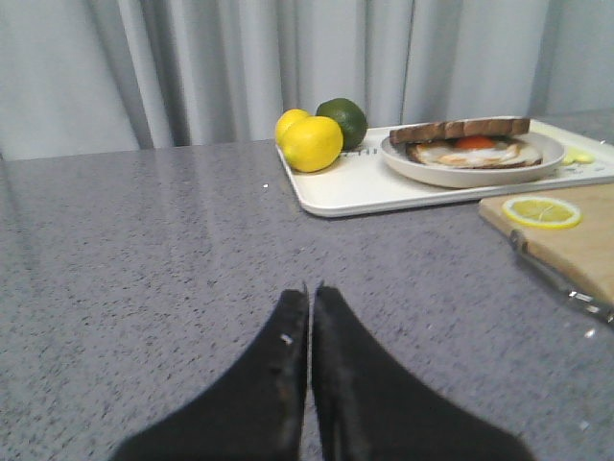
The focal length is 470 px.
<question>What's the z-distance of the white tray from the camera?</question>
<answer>Around 0.520 m.</answer>
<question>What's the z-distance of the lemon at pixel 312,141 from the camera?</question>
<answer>Around 0.535 m.</answer>
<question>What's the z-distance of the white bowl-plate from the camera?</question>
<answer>Around 0.470 m.</answer>
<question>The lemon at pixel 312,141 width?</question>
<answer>Around 0.075 m.</answer>
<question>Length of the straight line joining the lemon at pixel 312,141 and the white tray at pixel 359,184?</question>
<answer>Around 0.073 m.</answer>
